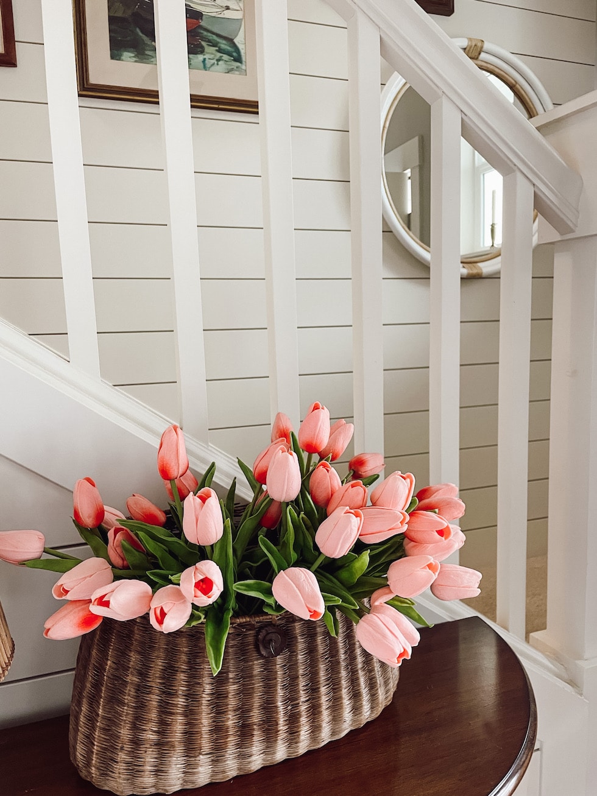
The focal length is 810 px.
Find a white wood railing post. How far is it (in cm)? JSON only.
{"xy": [513, 398], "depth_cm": 117.0}
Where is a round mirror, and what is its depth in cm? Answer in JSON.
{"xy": [474, 167], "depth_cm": 221.1}
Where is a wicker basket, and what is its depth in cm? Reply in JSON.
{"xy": [218, 715], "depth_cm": 82.0}
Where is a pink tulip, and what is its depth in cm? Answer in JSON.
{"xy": [387, 634], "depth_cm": 80.1}
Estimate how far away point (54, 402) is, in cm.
93.9
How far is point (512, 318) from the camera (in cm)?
116.4
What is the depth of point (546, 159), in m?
1.14
